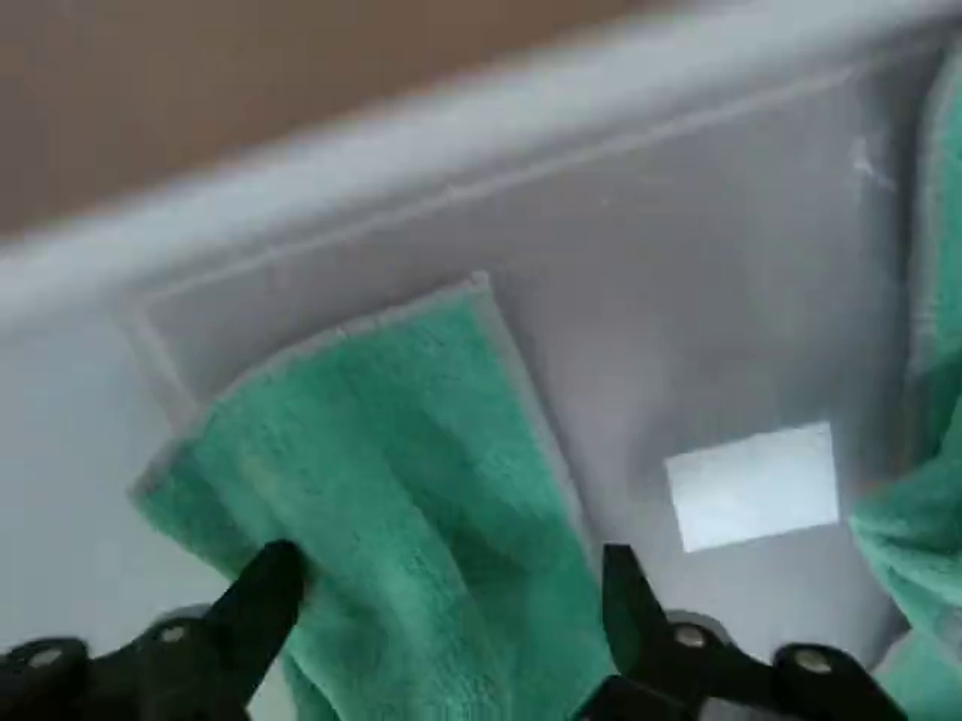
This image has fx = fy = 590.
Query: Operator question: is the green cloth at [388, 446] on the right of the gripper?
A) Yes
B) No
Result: B
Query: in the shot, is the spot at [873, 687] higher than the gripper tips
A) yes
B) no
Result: B
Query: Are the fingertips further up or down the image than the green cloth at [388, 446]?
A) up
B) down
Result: B
